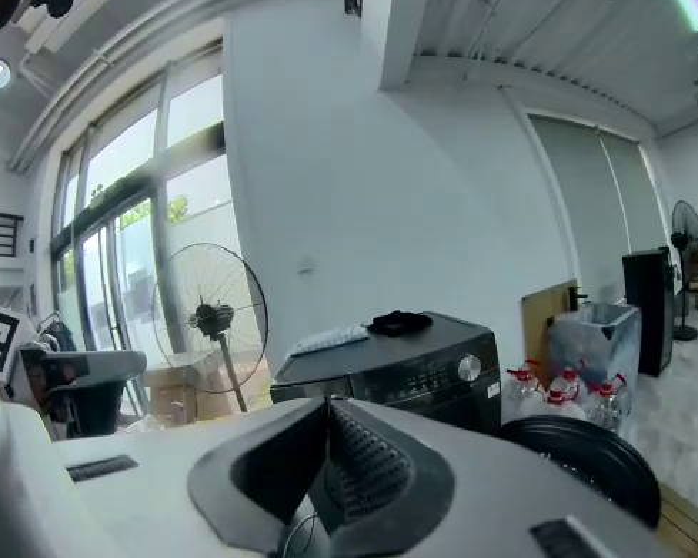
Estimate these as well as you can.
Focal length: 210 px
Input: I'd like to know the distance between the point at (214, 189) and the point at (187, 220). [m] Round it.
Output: 0.37 metres
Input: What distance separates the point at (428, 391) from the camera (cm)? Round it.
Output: 46 centimetres
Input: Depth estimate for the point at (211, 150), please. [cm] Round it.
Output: 154 centimetres
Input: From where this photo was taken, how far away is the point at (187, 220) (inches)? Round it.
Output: 62 inches
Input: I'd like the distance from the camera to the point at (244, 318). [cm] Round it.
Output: 119 centimetres
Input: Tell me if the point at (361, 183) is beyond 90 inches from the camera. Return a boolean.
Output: False
